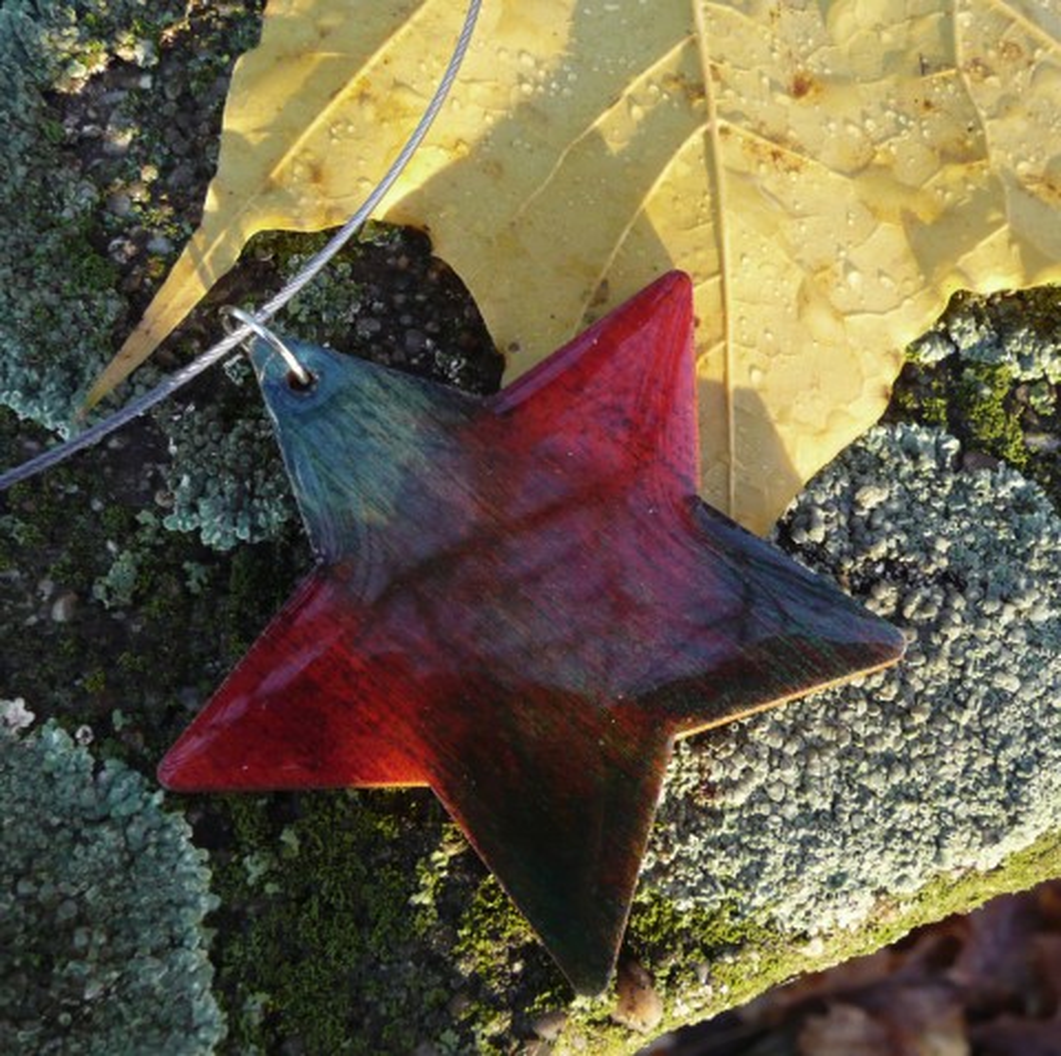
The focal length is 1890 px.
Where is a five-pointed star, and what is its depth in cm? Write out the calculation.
Position in the image: (518, 610)
Opposite edges: (160, 776), (723, 518)
Apparent size = √((723 − 160)² + (776 − 518)²) = 619 px
Real size ≈ 4.7 cm
Depth = focal length × real size ÷ apparent size = 1890 × 4.7 ÷ 619 = 14.4 cm
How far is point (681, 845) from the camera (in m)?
0.152
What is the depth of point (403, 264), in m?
0.158
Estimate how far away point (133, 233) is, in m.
0.157
